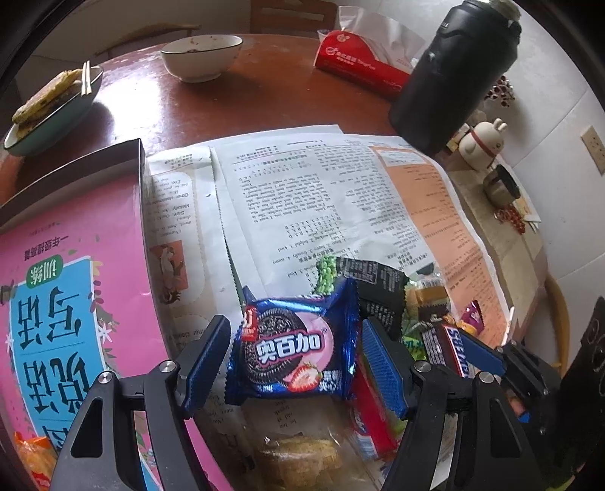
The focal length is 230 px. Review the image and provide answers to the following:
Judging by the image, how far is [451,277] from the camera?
19.4cm

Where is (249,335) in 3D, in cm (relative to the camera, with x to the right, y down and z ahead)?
(-2.5, 4.0, 11.3)

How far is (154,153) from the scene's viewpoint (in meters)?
0.169

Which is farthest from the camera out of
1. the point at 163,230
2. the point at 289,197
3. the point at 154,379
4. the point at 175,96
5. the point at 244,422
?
the point at 175,96

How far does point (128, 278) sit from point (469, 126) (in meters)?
0.540

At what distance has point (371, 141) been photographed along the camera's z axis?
24.5 centimetres

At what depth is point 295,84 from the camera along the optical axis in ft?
0.888

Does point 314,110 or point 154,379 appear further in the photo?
point 314,110

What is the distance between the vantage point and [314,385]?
9.6cm

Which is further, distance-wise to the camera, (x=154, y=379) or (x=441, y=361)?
(x=441, y=361)

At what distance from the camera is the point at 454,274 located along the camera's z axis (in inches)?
7.76

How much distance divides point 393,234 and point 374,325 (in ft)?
0.375

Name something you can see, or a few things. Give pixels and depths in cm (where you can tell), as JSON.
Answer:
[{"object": "pink book", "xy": [76, 264]}, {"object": "blue strawberry cookie pack", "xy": [295, 351], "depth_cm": 10.4}, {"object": "newspaper", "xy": [303, 196], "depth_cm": 18.4}]

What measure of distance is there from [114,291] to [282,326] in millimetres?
108

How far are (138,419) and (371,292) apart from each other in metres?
0.163

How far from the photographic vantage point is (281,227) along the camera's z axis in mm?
169

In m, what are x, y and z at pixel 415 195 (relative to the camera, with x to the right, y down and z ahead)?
(0.127, -0.069, 0.223)

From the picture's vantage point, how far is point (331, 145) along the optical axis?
8.42 inches
